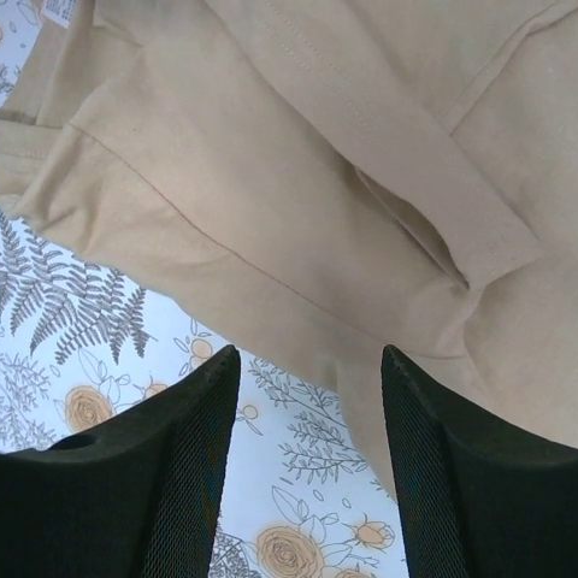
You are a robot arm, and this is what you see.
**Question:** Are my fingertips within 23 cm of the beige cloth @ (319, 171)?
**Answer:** Yes.

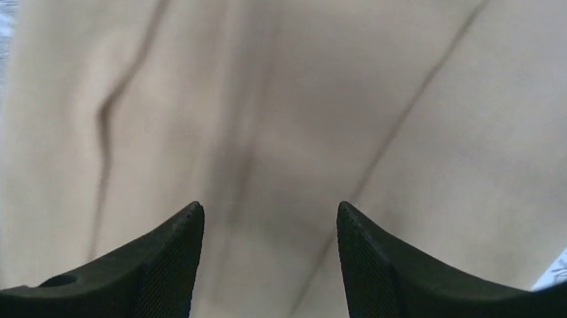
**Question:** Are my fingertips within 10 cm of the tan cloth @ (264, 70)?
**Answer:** Yes.

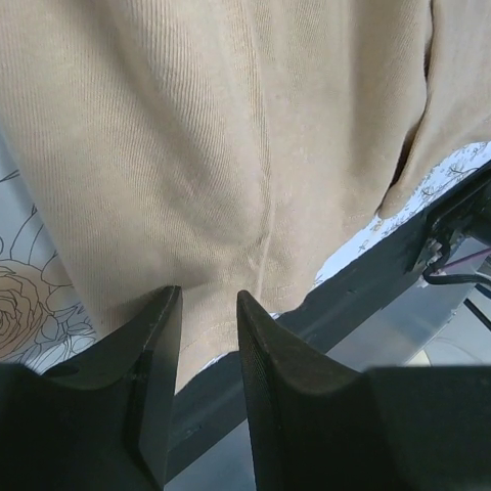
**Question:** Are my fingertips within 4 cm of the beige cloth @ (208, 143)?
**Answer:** No.

